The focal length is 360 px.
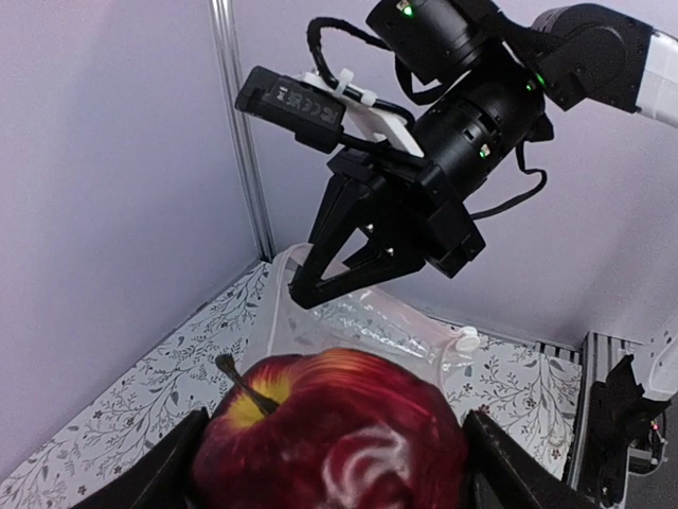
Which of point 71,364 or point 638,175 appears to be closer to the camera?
point 638,175

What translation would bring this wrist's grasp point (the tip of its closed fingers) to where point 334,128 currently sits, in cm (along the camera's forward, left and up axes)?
(7.2, 0.1, 10.9)

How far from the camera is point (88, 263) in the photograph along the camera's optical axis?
1.632 feet

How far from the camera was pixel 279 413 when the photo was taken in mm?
73

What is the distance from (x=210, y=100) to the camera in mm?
640

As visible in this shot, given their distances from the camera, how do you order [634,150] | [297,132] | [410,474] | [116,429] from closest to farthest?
[410,474], [297,132], [634,150], [116,429]

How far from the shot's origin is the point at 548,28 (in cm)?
16.3

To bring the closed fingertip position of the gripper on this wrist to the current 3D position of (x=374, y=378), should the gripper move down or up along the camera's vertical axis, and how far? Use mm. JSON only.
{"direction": "up", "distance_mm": 23}

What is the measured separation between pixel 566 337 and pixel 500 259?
0.692ft

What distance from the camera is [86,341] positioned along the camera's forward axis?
1.676 feet

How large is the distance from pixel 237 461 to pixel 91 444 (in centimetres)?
59.5

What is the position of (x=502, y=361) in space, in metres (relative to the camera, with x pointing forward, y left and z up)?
(0.529, -0.273, -0.181)

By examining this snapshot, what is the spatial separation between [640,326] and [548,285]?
0.683ft

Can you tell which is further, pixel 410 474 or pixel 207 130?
pixel 207 130

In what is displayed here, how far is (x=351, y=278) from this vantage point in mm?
213

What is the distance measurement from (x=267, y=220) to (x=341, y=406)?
2.569 ft

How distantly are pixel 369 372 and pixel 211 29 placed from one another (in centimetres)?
73.0

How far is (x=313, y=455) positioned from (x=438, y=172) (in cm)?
13.3

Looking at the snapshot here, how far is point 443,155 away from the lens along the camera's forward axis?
19.0 centimetres

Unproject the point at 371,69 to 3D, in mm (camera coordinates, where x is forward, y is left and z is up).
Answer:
(525, -57, 287)

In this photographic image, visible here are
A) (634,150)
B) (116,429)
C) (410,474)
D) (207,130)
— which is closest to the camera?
(410,474)

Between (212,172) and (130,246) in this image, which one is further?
(212,172)

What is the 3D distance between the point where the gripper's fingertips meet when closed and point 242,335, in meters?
0.582

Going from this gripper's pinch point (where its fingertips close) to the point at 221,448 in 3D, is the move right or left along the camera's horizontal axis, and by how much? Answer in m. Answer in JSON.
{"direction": "left", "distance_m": 0.026}

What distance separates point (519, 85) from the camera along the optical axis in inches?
7.49

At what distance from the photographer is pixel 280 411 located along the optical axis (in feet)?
0.241

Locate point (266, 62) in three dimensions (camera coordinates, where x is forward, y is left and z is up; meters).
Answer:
(0.614, 0.131, 0.355)
